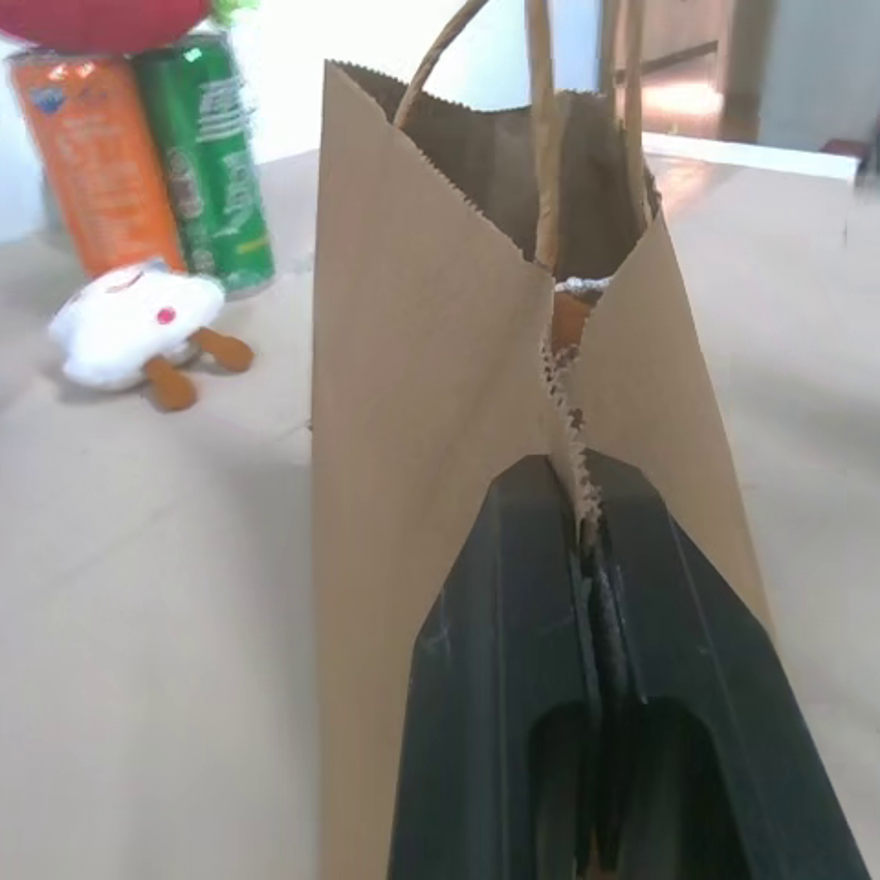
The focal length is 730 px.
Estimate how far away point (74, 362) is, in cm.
34.8
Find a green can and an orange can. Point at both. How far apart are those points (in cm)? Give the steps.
Green can: at (191, 87), depth ≈ 40.0 cm
Orange can: at (81, 101), depth ≈ 36.6 cm
Gap across the image ≈ 4.9 cm
Depth gap = 40.0 - 36.6 = 3.4 cm
Total distance = √(gap across the image² + depth gap²) = √(4.9² + 3.4²) = 6.0 cm
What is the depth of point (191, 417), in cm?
34.3
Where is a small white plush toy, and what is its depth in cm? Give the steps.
Pixel: (138, 321)
Opposite edges: (68, 377), (222, 305)
Span in the image = √((222 - 68)² + (377 - 305)²) = 170 px
Physical span ≈ 8.4 cm
Distance = focal length × physical span / span in the image = 730 × 8.4 / 170 = 36.1 cm
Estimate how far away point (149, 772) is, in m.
0.193
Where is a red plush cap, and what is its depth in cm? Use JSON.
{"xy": [65, 26], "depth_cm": 34.6}
